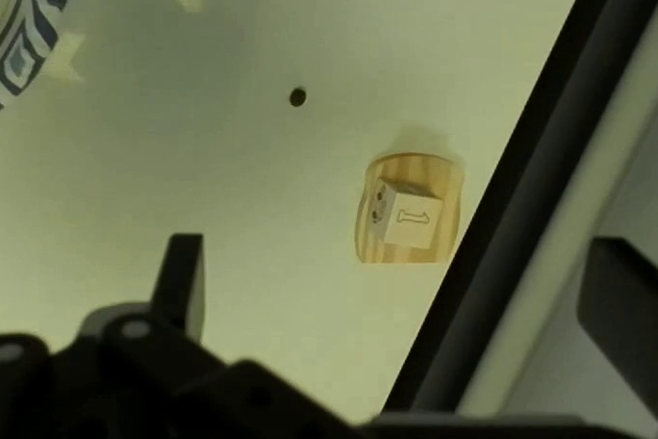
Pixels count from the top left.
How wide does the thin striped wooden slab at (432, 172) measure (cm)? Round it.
6 centimetres

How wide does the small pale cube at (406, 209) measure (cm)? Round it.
4 centimetres

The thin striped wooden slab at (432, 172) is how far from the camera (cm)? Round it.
43 centimetres

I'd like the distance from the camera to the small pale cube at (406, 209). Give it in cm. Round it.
40 centimetres

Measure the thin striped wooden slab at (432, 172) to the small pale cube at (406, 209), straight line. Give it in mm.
44 millimetres

